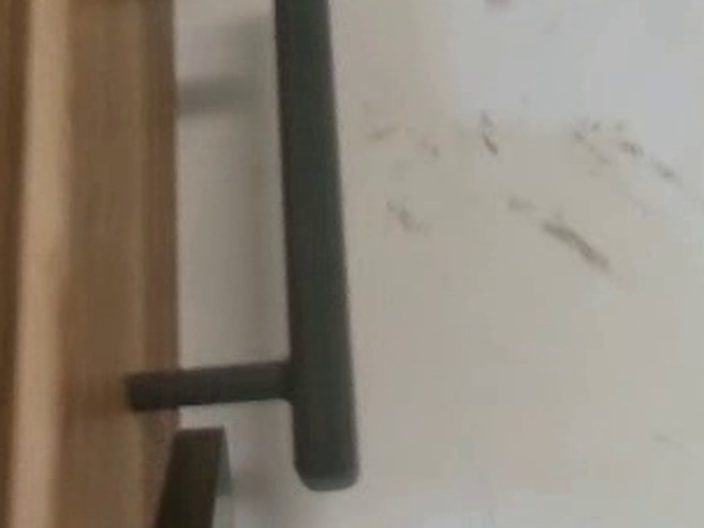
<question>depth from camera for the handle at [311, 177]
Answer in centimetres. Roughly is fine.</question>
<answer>36 centimetres</answer>
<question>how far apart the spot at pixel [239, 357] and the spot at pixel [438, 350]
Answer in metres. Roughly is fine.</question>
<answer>0.06 metres</answer>
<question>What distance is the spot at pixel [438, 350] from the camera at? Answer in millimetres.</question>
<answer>408 millimetres</answer>
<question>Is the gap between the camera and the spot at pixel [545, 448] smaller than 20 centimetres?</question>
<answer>no</answer>
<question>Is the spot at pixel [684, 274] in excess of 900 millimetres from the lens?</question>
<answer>no</answer>
